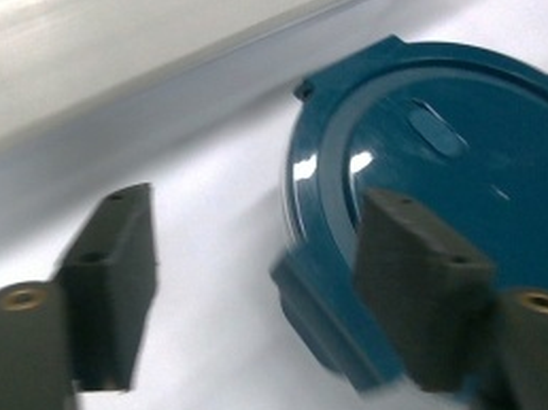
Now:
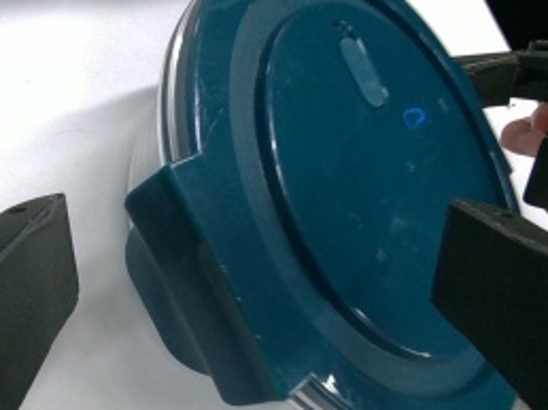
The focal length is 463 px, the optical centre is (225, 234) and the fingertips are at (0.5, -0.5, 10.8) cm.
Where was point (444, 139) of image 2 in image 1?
[545, 158]
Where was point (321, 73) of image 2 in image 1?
[395, 148]
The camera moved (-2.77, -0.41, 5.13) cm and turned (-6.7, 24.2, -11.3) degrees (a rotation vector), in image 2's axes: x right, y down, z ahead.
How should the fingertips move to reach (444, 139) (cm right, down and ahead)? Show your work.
Same point in image 1: (545, 158)
Lens distortion: small
Corrected for the turn = (545, 158) rotated by (6.7, -24.2, 11.3) degrees = (326, 156)
Disparity in x = 326 - 444 = -118 px
Pixels from centre = 326 - 225 = 101 px
Depth = (focal length * move right - pixels from centre * move ahead) / disparity = (463 * (-2.77) - 101 * 5.13) / (-118) = (-1282.51 - 518.13) / (-118) = -1800.64 / (-118) = 15.3 cm
Right of the camera = (x - centre x) * depth / focal length = (444 - 225) * 15.3 / 463 = 7.2 cm
Down from the camera = (y - centre y) * depth / focal length = (139 - 234) * 15.3 / 463 = -3.1 cm
Offset = (right, down, depth) - fingertips = (7.2, -3.1, 15.3) - (0.5, -0.5, 10.8) = (6.7, -2.6, 4.5) cm
Would the fingertips close on that exact spot? no
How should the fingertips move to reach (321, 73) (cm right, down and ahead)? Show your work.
Same point in image 1: (395, 148)
Lens distortion: small
Corrected for the turn = (395, 148) rotated by (6.7, -24.2, 11.3) degrees = (213, 113)
Disparity in x = 213 - 321 = -108 px
Pixels from centre = 213 - 225 = -12 px
Depth = (focal length * move right - pixels from centre * move ahead) / disparity = (463 * (-2.77) - (-12) * 5.13) / (-108) = (-1282.51 - (-61.56)) / (-108) = -1220.95 / (-108) = 11.3 cm
Right of the camera = (x - centre x) * depth / focal length = (321 - 225) * 11.3 / 463 = 2.3 cm
Down from the camera = (y - centre y) * depth / focal length = (73 - 234) * 11.3 / 463 = -3.9 cm
Offset = (right, down, depth) - fingertips = (2.3, -3.9, 11.3) - (0.5, -0.5, 10.8) = (1.8, -3.4, 0.5) cm
Would the fingertips close on that exact spot? no
